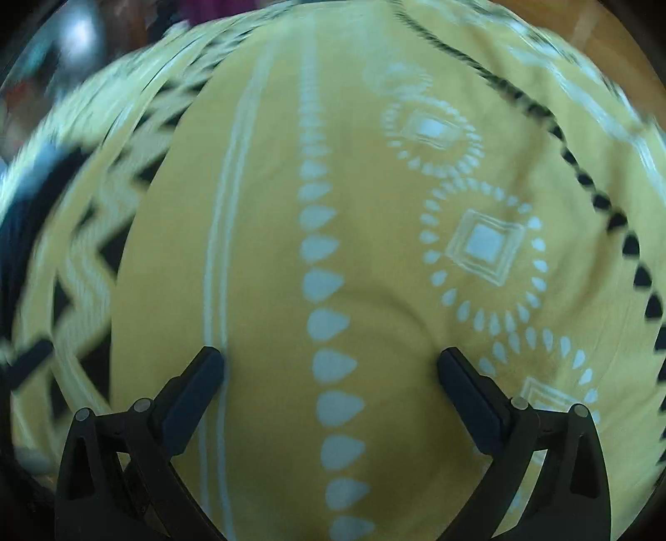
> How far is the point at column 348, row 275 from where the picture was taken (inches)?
5 inches
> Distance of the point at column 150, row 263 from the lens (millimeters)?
132 millimeters
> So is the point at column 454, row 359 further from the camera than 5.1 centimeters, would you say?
yes
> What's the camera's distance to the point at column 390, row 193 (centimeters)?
15 centimeters
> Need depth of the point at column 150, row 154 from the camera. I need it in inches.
7 inches
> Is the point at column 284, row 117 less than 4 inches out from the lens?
no
